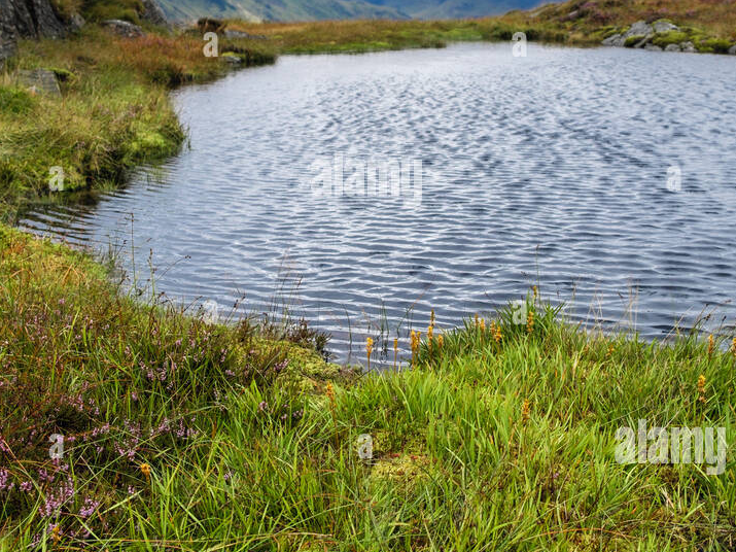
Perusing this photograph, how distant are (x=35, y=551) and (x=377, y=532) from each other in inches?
72.7

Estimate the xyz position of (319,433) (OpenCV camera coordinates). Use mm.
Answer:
(-369, 1180, 5758)

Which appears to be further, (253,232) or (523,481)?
(253,232)

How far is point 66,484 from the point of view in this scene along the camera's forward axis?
4.68 metres

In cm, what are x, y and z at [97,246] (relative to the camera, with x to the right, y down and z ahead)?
(-440, -49, 1211)

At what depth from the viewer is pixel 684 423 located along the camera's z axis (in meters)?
6.21

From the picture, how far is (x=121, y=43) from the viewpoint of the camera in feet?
124

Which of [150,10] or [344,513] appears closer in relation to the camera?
[344,513]

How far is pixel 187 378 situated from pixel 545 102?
29200mm

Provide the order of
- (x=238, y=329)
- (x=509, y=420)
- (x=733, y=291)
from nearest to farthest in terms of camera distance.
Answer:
(x=509, y=420), (x=238, y=329), (x=733, y=291)

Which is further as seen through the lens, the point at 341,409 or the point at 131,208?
the point at 131,208

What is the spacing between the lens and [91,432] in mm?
5119

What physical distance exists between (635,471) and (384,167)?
15075 mm

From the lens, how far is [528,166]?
762 inches

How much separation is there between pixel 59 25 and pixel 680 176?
31030 millimetres

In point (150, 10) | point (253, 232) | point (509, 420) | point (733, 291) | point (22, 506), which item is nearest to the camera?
point (22, 506)

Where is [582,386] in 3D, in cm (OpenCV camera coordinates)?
(186, 95, 658)

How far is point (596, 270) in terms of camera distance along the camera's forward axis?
11.3 metres

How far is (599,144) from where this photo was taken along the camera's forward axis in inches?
879

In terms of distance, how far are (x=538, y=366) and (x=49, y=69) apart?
2209 cm

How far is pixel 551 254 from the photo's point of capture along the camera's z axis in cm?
1213

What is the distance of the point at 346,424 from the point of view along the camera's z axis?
5667 mm

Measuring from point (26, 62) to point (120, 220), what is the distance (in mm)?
14175
